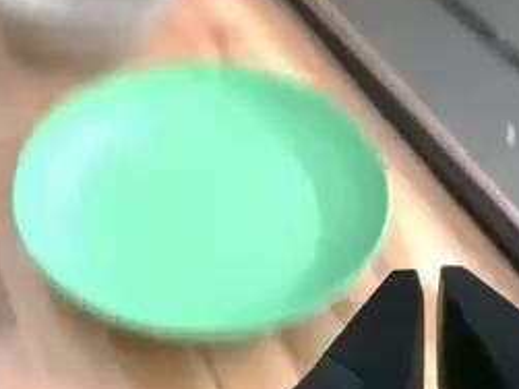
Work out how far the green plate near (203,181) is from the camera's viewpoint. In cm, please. 49.8 cm or so.
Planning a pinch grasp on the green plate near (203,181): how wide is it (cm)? Looks like 24.4 cm.
